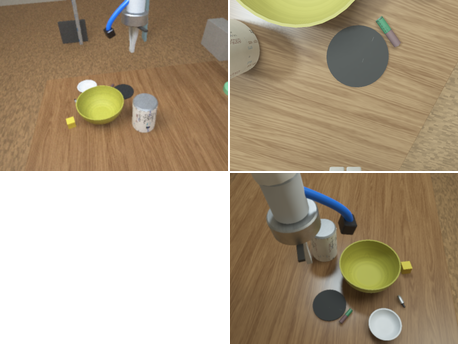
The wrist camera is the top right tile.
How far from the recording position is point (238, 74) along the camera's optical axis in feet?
0.738

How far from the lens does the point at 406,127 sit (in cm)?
29.1

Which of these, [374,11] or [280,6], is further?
[374,11]

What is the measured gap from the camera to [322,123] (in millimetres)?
291

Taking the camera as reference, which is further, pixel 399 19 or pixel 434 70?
pixel 434 70

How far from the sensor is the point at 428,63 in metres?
0.258

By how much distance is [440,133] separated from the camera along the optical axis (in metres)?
1.183

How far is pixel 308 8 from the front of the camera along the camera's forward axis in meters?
0.218

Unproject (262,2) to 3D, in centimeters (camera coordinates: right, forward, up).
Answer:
(-9.2, 20.3, 9.4)

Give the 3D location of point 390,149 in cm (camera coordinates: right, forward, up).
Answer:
(7.9, 30.5, -10.9)

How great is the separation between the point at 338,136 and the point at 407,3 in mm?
221

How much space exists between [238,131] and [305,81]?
0.145 m

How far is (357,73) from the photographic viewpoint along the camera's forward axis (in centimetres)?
26.0

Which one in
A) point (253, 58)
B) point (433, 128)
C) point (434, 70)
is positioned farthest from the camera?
point (433, 128)

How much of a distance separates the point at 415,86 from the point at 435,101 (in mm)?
42

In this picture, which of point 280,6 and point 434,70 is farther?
point 434,70

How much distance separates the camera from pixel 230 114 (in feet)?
0.947

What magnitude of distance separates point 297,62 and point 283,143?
5.59 inches

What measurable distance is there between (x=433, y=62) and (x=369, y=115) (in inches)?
4.79

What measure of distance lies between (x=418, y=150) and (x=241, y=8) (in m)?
1.299

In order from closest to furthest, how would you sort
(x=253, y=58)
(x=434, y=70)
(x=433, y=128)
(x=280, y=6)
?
1. (x=280, y=6)
2. (x=253, y=58)
3. (x=434, y=70)
4. (x=433, y=128)

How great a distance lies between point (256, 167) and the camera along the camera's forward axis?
12.66 inches

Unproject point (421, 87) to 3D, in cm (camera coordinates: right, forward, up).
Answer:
(11.5, 27.0, -0.3)
